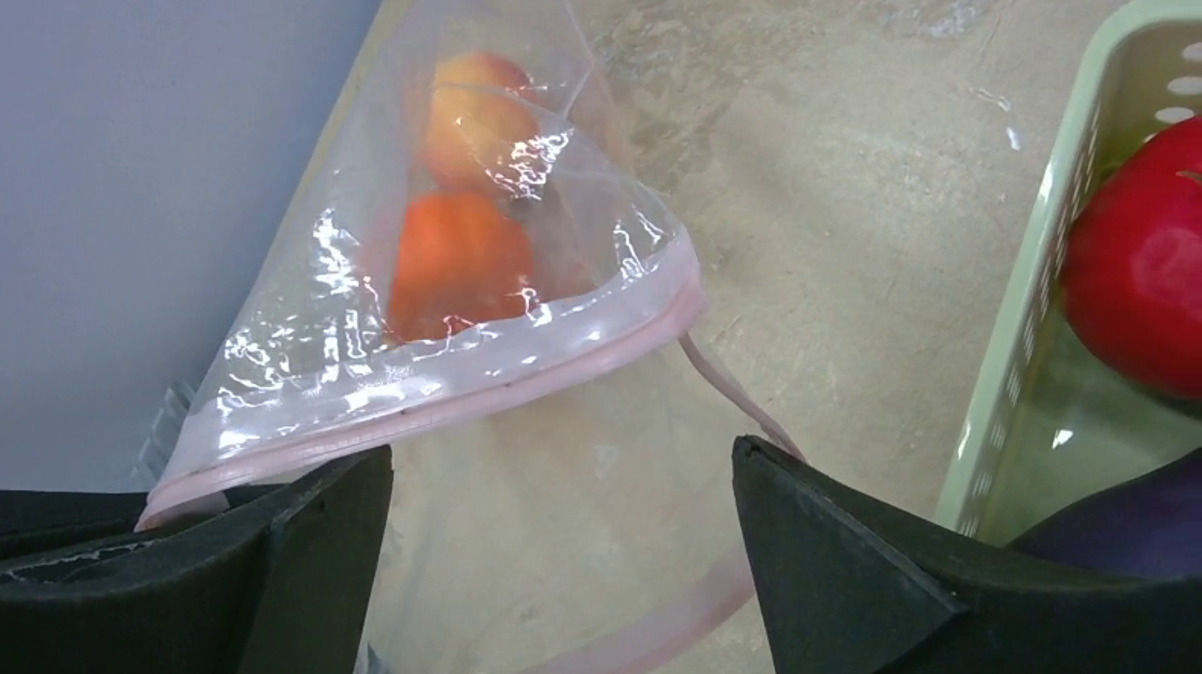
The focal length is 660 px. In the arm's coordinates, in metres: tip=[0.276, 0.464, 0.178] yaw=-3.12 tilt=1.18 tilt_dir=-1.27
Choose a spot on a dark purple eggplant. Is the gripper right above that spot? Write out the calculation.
Dark purple eggplant: at (1128, 532)
Where the gripper would land: (775, 493)
Error right in the image: about 0.106 m
Error up in the image: about -0.016 m
Image right, in the arm's axes = (cos(yaw), sin(yaw)) = (cos(-3.12), sin(-3.12)) = (-1.000, -0.022)
Image up, in the arm's axes = (-sin(yaw), cos(yaw)) = (0.022, -1.000)
Move = error right * image right + error up * image up = 0.106 * (-1.000, -0.022) + (-0.016) * (0.022, -1.000) = (-0.106, 0.014) m
Goal = tip + move = (0.276, 0.464) + (-0.106, 0.014) = (0.170, 0.478) m
Length of the move = sqrt((-0.106)^2 + 0.014^2) = 0.107 m
Lined up (within 0.02 m)? 0.107 >= 0.02, so no
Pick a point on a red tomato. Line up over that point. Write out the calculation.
Red tomato: at (1132, 266)
Where the gripper would land: (775, 493)
Error right in the image: about 0.118 m
Error up in the image: about 0.049 m
Image right, in the arm's axes = (cos(yaw), sin(yaw)) = (cos(-3.12), sin(-3.12)) = (-1.000, -0.022)
Image up, in the arm's axes = (-sin(yaw), cos(yaw)) = (0.022, -1.000)
Move = error right * image right + error up * image up = 0.118 * (-1.000, -0.022) + 0.049 * (0.022, -1.000) = (-0.117, -0.052) m
Goal = tip + move = (0.276, 0.464) + (-0.117, -0.052) = (0.159, 0.412) m
Length of the move = sqrt((-0.117)^2 + (-0.052)^2) = 0.128 m
Lined up before the move (within 0.02 m)? 0.128 >= 0.02, so no
